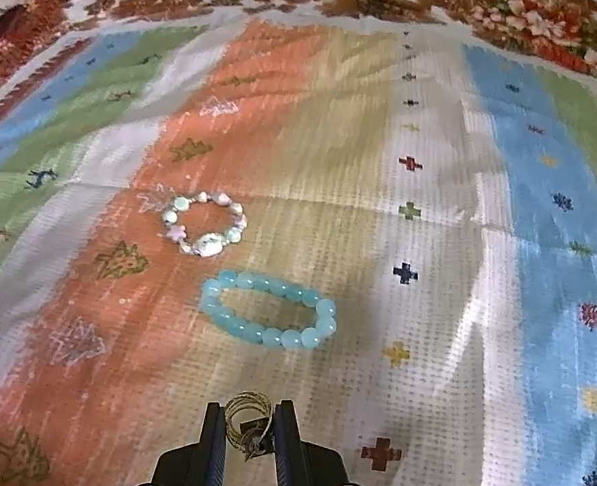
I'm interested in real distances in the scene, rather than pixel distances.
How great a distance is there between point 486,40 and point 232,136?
0.47m

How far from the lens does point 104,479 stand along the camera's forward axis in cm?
17.4

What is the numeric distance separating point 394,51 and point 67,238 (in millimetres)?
449

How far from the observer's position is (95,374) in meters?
0.22

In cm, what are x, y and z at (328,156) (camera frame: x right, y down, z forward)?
(2.5, -7.3, 34.7)

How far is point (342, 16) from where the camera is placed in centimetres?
61.0

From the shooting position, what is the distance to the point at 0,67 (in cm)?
61.4

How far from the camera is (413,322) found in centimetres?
23.9

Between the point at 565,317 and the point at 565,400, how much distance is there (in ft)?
0.20

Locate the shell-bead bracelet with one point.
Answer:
(204, 224)

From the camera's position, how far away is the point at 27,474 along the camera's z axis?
17.2 centimetres

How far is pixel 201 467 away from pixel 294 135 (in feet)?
1.08

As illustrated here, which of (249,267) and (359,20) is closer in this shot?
(249,267)

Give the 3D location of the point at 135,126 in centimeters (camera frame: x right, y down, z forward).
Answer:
(-16.2, -12.4, 39.5)

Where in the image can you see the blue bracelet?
(268, 319)

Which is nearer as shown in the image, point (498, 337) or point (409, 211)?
point (498, 337)

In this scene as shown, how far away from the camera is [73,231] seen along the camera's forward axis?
11.79 inches

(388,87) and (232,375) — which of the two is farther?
(388,87)

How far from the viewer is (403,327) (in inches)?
9.31

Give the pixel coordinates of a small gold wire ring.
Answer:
[246, 411]
